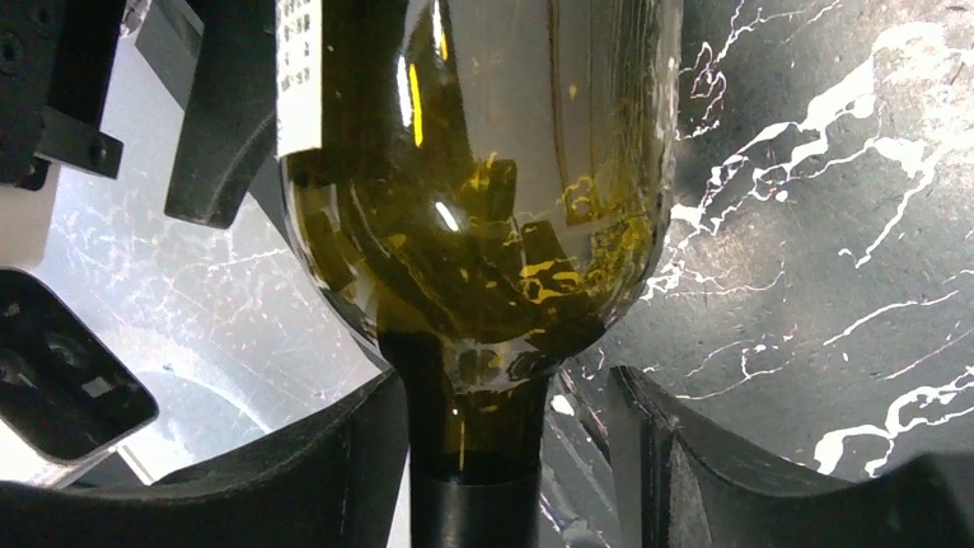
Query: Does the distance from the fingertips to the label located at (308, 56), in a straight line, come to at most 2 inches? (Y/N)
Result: N
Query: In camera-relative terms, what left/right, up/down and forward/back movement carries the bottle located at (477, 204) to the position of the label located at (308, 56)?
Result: Left: 0.9 inches, up: 0.8 inches, back: 0.1 inches
